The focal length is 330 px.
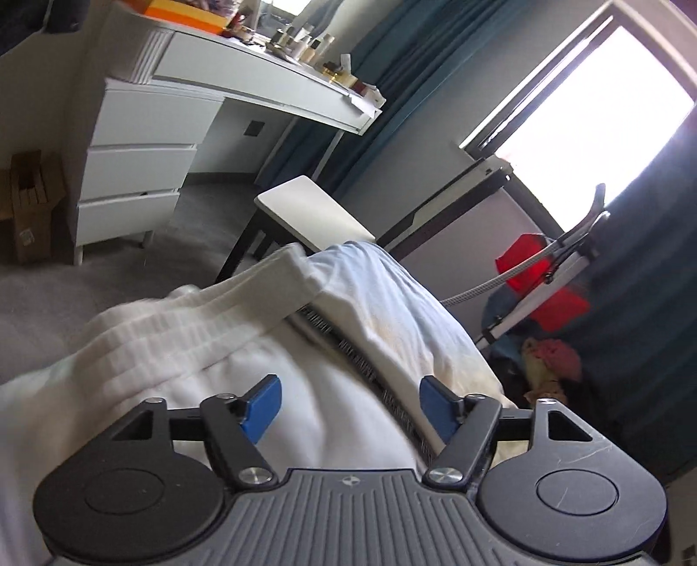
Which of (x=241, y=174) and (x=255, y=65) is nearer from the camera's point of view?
(x=255, y=65)

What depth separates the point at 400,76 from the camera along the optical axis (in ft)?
4.213

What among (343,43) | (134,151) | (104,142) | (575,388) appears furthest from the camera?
(343,43)

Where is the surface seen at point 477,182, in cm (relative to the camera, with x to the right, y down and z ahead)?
(30.5, -29.5, 71.1)

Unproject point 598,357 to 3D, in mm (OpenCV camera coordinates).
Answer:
(1167, 254, 1194)

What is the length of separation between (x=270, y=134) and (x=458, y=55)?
41.14 inches

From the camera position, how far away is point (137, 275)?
91.3 cm

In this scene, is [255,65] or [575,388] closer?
[255,65]

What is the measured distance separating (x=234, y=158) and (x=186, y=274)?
2.540 ft

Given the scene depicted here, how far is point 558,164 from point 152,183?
168.1 cm

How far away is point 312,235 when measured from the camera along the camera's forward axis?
912mm

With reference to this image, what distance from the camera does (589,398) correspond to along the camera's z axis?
3.411 feet

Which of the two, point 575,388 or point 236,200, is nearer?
point 575,388

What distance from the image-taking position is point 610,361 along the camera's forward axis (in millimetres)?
1166

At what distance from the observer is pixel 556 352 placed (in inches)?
44.33

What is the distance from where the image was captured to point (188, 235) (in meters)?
1.174

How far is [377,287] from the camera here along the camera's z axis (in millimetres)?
416

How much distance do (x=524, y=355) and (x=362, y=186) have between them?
1146 millimetres

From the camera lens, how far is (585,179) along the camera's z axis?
3.819ft

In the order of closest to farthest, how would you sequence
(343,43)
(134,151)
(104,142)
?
(104,142)
(134,151)
(343,43)

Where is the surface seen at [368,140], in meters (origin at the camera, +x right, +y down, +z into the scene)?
(0.083, -0.799, 1.452)

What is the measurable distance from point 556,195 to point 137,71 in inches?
65.82

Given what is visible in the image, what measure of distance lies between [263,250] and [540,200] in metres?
1.314
